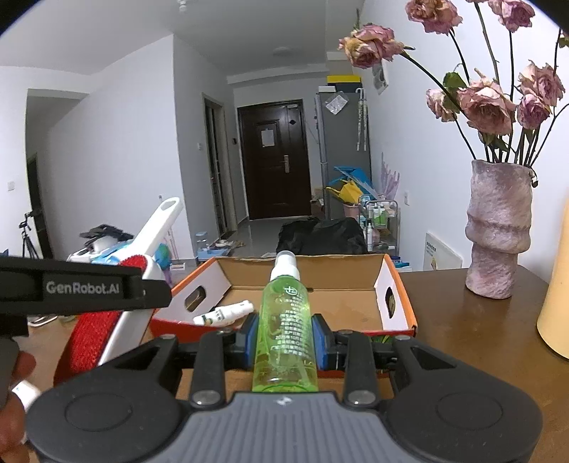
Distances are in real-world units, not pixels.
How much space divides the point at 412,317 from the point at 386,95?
6.754ft

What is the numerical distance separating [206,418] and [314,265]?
1.417 feet

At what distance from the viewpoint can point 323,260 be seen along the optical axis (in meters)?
0.466

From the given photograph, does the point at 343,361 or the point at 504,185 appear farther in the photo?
the point at 504,185

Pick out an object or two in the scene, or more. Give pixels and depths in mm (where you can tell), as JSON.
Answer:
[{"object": "green spray bottle", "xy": [284, 320], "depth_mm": 126}, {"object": "small white tube", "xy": [223, 313], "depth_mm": 389}, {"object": "pink vase", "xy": [498, 232], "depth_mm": 326}, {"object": "tall yellow container", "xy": [554, 303]}]

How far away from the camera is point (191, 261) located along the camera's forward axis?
2810mm

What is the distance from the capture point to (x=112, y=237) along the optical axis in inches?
18.75

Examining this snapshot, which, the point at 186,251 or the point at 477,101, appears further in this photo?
the point at 186,251

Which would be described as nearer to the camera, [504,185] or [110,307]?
[110,307]

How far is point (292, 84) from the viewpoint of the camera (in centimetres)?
387.6

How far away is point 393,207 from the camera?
1787 millimetres

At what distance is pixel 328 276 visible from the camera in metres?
0.475

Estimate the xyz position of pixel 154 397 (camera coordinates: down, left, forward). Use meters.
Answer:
(0.034, 0.031, 0.051)

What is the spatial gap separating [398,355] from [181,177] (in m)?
2.815

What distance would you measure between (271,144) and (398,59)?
131.08 inches

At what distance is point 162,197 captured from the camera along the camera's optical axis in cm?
256.6

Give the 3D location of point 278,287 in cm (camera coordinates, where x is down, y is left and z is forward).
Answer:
(1.8, 0.4, 15.3)

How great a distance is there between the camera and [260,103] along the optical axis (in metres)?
4.073
